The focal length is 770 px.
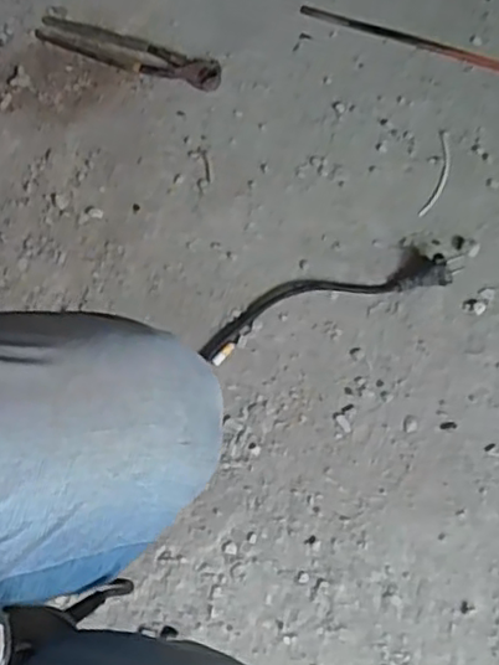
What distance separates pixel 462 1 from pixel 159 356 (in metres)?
0.762

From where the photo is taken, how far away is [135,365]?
37.8cm

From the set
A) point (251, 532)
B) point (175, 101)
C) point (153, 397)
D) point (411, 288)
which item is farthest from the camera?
point (175, 101)

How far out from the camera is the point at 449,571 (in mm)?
704

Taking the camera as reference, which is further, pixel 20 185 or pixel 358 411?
pixel 20 185

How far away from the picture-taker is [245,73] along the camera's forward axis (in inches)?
35.24

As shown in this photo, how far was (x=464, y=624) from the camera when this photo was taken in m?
0.686

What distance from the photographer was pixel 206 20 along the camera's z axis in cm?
92.6

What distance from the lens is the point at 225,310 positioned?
0.800 m

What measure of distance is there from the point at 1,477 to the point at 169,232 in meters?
0.513

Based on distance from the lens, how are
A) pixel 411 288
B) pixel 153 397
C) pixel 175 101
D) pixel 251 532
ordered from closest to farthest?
1. pixel 153 397
2. pixel 251 532
3. pixel 411 288
4. pixel 175 101

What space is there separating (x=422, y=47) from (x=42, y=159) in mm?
460

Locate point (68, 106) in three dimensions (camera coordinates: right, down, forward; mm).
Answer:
(-208, -259, 884)

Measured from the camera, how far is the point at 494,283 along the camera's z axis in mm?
812

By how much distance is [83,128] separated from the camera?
2.870ft

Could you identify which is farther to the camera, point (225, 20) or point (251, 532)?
point (225, 20)

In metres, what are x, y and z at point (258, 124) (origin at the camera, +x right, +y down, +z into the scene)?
(0.009, -0.233, 0.884)

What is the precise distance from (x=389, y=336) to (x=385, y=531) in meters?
0.193

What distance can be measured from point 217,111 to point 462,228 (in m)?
0.298

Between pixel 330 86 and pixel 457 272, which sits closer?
pixel 457 272

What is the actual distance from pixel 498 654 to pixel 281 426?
0.896 ft

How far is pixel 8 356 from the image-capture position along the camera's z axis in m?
0.374

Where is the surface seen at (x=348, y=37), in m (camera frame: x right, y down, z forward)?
(0.114, -0.346, 0.939)
